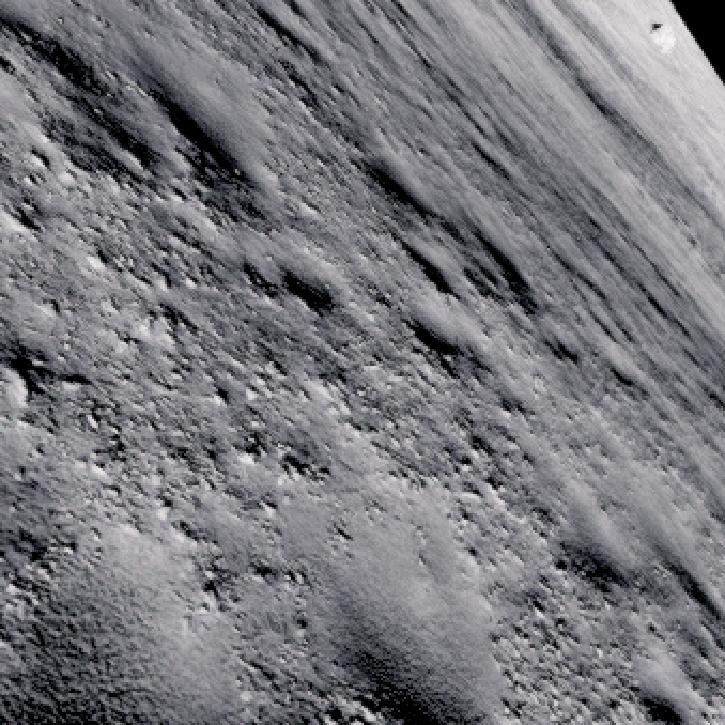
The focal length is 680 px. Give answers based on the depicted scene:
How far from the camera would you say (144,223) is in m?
4.01

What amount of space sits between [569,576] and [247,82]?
191 inches

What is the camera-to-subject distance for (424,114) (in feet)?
30.9

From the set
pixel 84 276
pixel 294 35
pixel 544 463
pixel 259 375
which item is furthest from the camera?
pixel 294 35

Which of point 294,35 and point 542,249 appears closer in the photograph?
point 294,35

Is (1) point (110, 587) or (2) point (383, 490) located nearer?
(1) point (110, 587)

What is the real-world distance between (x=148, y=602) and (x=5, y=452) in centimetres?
76

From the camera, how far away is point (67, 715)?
89.7 inches

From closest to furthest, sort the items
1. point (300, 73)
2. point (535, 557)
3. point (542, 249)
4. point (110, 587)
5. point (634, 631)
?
point (110, 587), point (535, 557), point (634, 631), point (300, 73), point (542, 249)

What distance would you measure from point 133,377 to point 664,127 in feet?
201

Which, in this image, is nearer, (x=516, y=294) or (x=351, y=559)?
(x=351, y=559)

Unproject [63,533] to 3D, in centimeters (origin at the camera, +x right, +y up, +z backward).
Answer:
(-107, -62, -263)

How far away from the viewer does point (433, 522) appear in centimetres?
415

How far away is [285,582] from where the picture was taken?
3.16 m

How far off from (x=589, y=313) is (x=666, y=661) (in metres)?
5.28

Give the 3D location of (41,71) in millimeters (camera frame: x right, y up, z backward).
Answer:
(-1828, 1686, -4203)

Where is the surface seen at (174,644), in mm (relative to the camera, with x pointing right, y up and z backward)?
(-686, -1055, -2648)

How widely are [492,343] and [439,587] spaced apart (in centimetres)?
306

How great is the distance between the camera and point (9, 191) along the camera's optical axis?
11.4ft

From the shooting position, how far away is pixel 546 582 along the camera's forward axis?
4.59 metres

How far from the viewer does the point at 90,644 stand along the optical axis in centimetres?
245

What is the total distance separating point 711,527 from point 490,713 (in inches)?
210

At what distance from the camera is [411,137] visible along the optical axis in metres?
8.39
